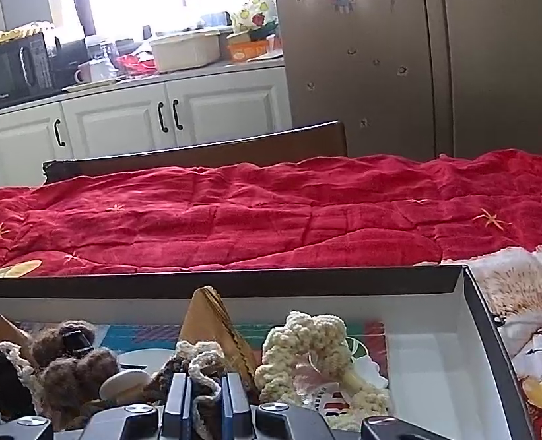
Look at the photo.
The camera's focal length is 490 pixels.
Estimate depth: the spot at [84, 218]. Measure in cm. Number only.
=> 45.5
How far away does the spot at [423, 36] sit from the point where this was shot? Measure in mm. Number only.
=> 1198
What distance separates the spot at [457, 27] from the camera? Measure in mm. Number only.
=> 1170
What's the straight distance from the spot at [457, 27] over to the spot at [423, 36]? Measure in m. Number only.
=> 0.100
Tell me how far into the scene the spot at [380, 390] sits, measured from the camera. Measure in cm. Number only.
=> 19.2
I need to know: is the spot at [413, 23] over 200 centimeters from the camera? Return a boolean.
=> False
